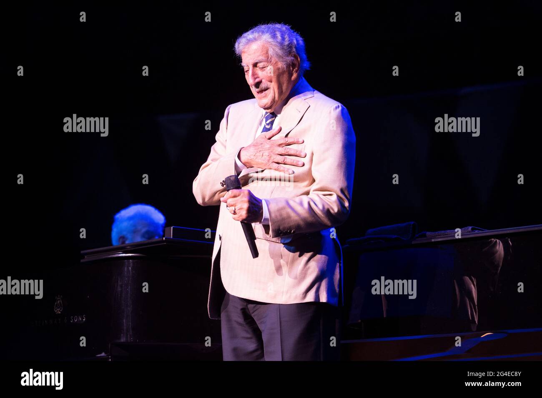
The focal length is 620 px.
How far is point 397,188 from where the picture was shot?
207 inches

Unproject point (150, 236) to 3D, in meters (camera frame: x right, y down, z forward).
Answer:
(-0.81, 0.25, 4.21)

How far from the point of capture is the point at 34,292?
11.0 ft

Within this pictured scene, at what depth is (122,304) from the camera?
278 cm

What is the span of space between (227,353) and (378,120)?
3636 mm

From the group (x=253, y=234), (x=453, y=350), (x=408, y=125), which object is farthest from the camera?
(x=408, y=125)

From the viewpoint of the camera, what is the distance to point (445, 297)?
272cm

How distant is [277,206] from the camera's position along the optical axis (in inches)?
79.7

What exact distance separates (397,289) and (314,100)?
3.56ft

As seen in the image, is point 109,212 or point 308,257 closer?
point 308,257

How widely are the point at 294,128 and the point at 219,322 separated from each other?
112 centimetres

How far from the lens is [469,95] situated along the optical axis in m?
5.15

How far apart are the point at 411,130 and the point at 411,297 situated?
274 cm

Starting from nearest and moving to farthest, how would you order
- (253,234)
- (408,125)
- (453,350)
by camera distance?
(253,234)
(453,350)
(408,125)

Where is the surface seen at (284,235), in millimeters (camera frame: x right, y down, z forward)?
(44, 120, 2049)

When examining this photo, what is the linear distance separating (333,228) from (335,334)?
377 mm

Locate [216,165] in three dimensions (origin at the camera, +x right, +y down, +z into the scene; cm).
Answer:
(-19, -12, 224)

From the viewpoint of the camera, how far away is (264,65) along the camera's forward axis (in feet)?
7.23

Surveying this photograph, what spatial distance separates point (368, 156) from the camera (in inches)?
208

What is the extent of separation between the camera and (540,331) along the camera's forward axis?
2.43m

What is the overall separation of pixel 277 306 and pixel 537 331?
1107 millimetres

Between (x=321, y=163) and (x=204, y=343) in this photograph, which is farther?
(x=204, y=343)

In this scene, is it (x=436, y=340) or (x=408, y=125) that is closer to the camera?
(x=436, y=340)
